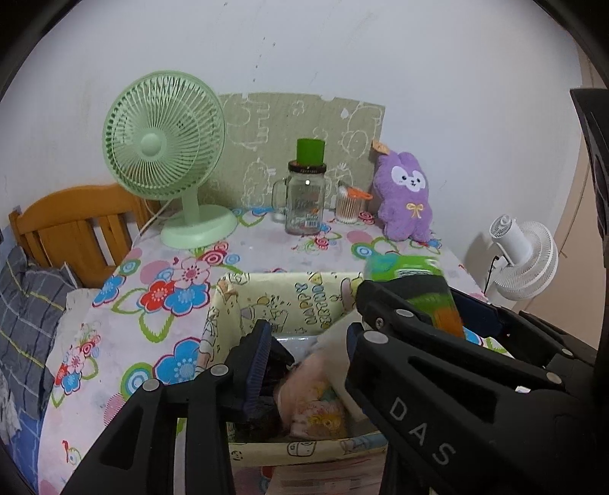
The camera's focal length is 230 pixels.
line length the green fan seen at (168,152) to the pink pack seen at (316,384):
34.9 cm
distance from the small cup seen at (348,201) to the purple plush rabbit seen at (405,198):
12.7 cm
lens-to-small cup seen at (348,201) distance:
50.0 cm
